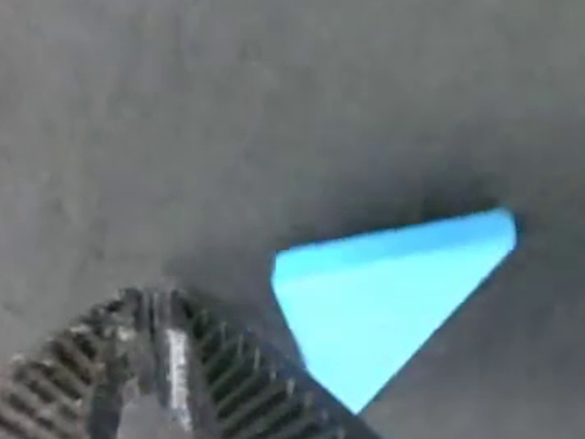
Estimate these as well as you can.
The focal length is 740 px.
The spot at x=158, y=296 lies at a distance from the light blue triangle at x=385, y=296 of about 3.8 centimetres.
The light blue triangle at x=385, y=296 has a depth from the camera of 11.7 centimetres.
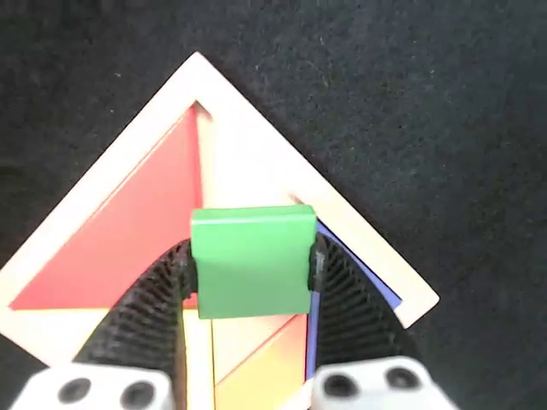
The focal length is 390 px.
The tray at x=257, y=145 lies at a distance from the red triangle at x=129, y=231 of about 5.5 centimetres.
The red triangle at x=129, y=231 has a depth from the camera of 13.8 centimetres.
